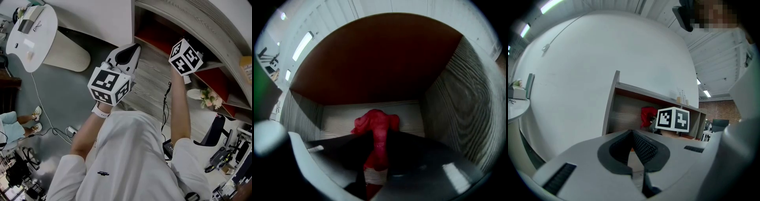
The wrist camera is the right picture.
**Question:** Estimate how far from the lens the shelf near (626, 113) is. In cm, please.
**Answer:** 30.7

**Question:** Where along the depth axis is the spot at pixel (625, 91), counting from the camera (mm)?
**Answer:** 207

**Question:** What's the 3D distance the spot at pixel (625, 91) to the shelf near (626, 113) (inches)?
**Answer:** 5.7

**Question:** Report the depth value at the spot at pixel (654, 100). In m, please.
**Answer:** 0.255

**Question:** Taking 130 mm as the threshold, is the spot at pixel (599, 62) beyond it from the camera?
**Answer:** yes

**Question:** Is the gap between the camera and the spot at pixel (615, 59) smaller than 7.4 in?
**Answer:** no

